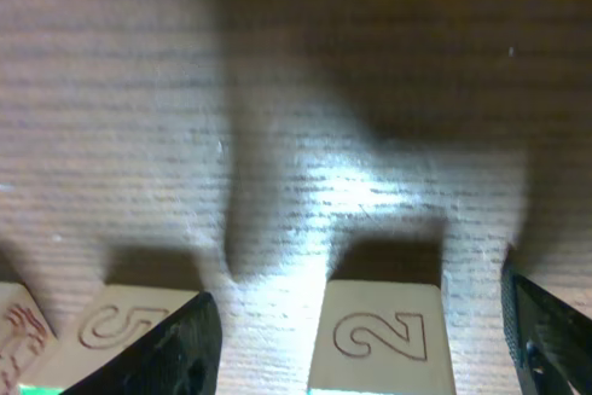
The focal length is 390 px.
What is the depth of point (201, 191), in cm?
9.2
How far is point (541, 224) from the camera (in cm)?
8.9
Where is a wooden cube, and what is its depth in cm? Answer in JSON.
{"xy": [382, 352], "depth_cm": 8.4}
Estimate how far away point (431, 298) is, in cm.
9.7
